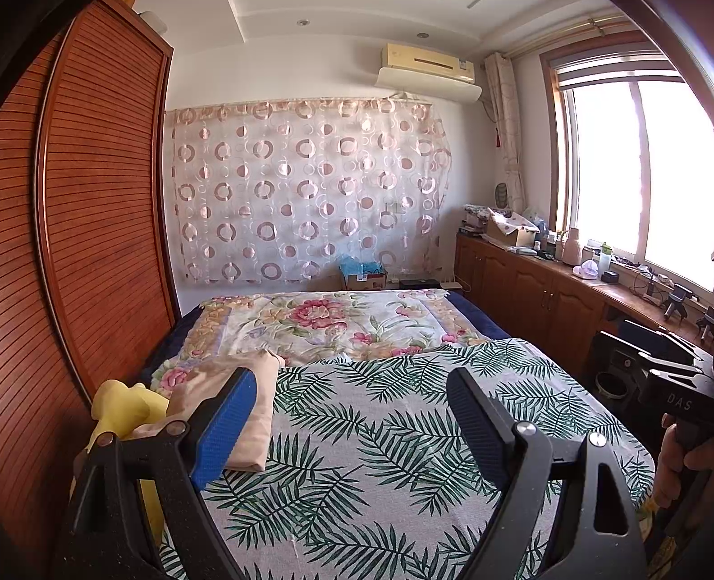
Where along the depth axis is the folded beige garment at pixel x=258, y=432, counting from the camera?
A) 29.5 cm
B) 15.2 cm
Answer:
A) 29.5 cm
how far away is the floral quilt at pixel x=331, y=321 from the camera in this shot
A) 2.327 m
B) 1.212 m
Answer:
B) 1.212 m
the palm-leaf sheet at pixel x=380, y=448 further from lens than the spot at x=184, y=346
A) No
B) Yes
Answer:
A) No
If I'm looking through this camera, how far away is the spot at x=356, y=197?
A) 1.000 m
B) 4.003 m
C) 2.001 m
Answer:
C) 2.001 m
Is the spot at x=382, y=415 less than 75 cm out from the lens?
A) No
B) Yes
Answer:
B) Yes
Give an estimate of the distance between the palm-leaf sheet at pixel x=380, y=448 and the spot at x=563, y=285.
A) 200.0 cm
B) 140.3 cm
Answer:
B) 140.3 cm
